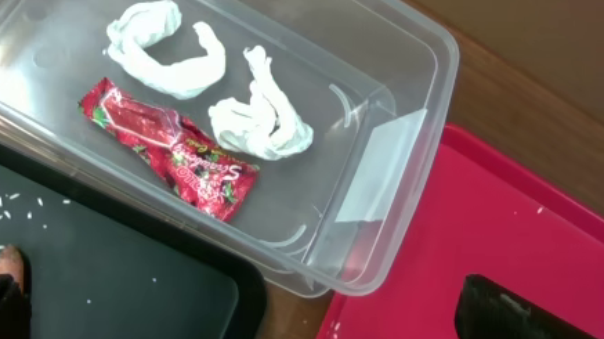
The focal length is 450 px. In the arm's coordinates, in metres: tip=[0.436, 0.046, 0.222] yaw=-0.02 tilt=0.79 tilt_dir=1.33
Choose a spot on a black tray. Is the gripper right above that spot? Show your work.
Black tray: at (148, 298)
Where the gripper would land: (165, 287)
Offset right in the image: about -0.011 m
Offset up in the image: about -0.007 m
Image right, in the arm's axes = (cos(yaw), sin(yaw)) = (cos(-0.02), sin(-0.02)) = (1.000, -0.020)
Image up, in the arm's axes = (-sin(yaw), cos(yaw)) = (0.020, 1.000)
Move = offset right * image right + offset up * image up = -0.011 * (1.000, -0.020) + (-0.007) * (0.020, 1.000) = (-0.011, -0.007) m
Target = tip + move = (0.436, 0.046) + (-0.011, -0.007) = (0.425, 0.039) m
Distance to move = sqrt((-0.011)^2 + (-0.007)^2) = 0.013 m
Lined up (within 0.02 m)? 0.013 < 0.02, so yes
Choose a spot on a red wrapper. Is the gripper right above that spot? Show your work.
Red wrapper: at (203, 173)
Where the gripper would land: (165, 287)
Offset right in the image: about 0.020 m
Offset up in the image: about 0.078 m
Image right, in the arm's axes = (cos(yaw), sin(yaw)) = (cos(-0.02), sin(-0.02)) = (1.000, -0.020)
Image up, in the arm's axes = (-sin(yaw), cos(yaw)) = (0.020, 1.000)
Move = offset right * image right + offset up * image up = 0.020 * (1.000, -0.020) + 0.078 * (0.020, 1.000) = (0.022, 0.078) m
Target = tip + move = (0.436, 0.046) + (0.022, 0.078) = (0.458, 0.124) m
Distance to move = sqrt(0.022^2 + 0.078^2) = 0.081 m
Lined up (within 0.02 m)? 0.081 >= 0.02, so no
